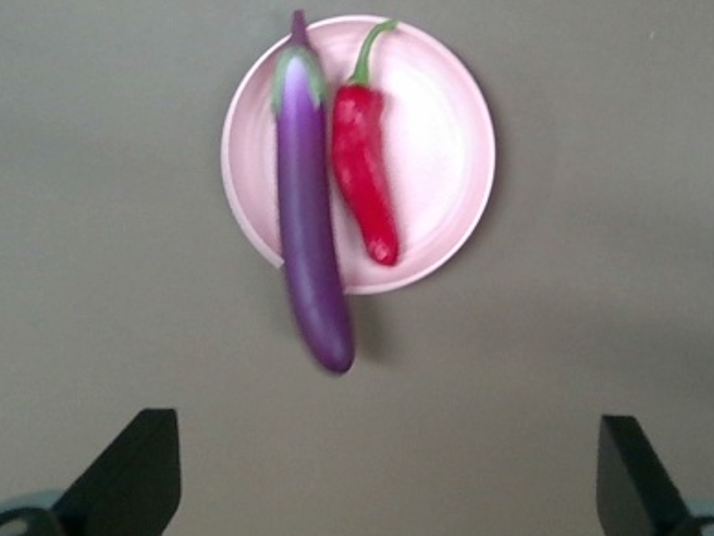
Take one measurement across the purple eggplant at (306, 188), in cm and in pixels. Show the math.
Real size ≈ 23.0 cm
Opposite edges: (290, 36), (325, 369)
Apparent size = √((325 - 290)² + (369 - 36)²) = 335 px
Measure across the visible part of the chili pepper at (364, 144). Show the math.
Real size ≈ 14.4 cm
Opposite edges: (363, 43), (365, 246)
Apparent size = √((365 - 363)² + (246 - 43)²) = 203 px
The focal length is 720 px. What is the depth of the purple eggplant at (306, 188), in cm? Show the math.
Distance = focal length × real size / apparent size = 720 × 23.0 / 335 = 49.4 cm
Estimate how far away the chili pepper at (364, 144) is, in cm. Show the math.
Distance = focal length × real size / apparent size = 720 × 14.4 / 203 = 51.1 cm
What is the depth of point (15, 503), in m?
0.59
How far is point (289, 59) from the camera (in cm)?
48.7
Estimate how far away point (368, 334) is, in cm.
55.0
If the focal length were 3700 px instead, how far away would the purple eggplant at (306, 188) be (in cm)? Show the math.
Distance = focal length × real size / apparent size = 3700 × 23.0 / 335 = 254.0 cm
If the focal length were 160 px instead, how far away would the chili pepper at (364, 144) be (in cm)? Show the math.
Distance = focal length × real size / apparent size = 160 × 14.4 / 203 = 11.3 cm
